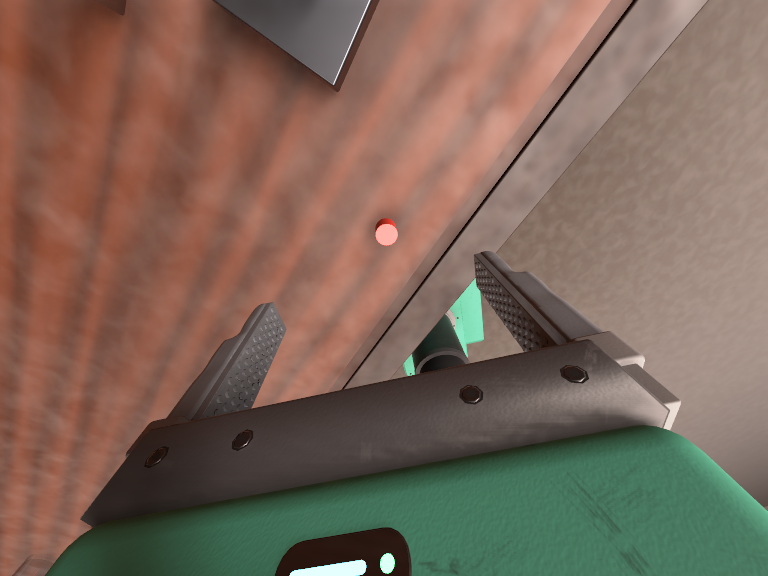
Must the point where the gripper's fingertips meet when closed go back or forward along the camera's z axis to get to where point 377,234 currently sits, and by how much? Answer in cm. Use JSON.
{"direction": "forward", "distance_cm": 12.1}

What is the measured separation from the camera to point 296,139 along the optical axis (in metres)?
0.250

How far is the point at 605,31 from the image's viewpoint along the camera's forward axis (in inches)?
8.79

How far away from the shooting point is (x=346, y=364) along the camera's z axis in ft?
1.256

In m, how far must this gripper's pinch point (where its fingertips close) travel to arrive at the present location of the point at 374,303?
0.185

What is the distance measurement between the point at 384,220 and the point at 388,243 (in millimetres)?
24

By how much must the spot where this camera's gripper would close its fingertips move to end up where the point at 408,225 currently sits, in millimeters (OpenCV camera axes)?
(31, -70, 140)

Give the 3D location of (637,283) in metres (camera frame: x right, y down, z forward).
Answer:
(1.143, -0.020, 1.238)

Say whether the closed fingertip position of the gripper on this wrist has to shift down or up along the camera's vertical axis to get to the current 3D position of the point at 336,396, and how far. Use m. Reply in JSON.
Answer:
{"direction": "down", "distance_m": 0.022}

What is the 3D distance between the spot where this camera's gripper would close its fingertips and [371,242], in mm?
157

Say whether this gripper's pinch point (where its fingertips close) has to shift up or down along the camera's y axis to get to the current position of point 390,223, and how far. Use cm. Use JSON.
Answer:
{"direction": "up", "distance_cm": 6.7}

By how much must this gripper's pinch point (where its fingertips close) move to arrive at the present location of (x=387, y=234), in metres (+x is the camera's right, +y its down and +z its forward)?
(0.009, -0.057, 0.121)

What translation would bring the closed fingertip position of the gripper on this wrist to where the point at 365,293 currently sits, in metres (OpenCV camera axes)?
(-0.017, 0.003, 0.177)

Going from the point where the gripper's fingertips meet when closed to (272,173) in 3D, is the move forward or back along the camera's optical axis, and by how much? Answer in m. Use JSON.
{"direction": "forward", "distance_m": 0.110}

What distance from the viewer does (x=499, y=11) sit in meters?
0.215

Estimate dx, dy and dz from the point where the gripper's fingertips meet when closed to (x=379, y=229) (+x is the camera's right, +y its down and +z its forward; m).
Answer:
(0.001, -0.061, 0.118)

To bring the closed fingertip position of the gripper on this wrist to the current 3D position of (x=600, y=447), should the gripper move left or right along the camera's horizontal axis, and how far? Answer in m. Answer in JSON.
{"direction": "right", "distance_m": 0.039}

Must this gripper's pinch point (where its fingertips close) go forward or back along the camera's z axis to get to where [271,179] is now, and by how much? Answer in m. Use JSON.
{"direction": "forward", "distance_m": 0.113}

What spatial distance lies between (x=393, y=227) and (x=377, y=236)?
1.8 cm

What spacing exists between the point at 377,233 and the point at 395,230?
0.059 ft
